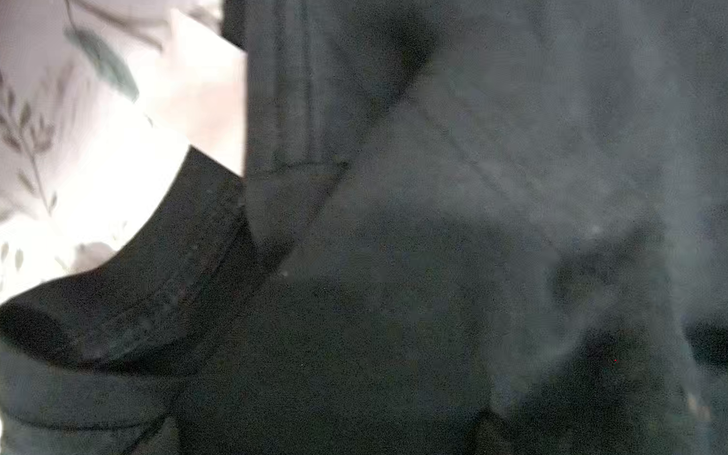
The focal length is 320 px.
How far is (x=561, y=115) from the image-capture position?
93mm

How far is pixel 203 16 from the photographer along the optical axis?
0.103 m

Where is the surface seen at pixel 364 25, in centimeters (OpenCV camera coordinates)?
(-0.1, -5.5, 9.9)

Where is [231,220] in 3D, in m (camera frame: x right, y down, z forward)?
(-0.041, -0.002, 0.097)

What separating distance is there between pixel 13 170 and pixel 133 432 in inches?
3.34

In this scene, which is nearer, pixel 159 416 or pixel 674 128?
pixel 159 416

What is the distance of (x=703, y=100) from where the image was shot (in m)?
0.109

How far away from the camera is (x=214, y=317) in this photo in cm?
9.4

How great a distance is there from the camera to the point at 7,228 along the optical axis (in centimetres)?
8.9

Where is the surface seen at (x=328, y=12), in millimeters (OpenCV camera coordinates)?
(-11, -60, 101)

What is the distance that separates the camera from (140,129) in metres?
0.097

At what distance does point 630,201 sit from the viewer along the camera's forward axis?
9.8 cm

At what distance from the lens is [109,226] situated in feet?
0.307

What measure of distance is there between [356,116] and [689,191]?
0.323 feet

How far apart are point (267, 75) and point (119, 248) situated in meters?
0.068

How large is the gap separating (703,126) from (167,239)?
16.2cm

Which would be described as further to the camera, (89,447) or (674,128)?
(674,128)

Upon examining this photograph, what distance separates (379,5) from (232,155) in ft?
0.195

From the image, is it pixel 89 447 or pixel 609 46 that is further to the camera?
pixel 609 46

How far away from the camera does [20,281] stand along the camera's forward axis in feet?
0.289
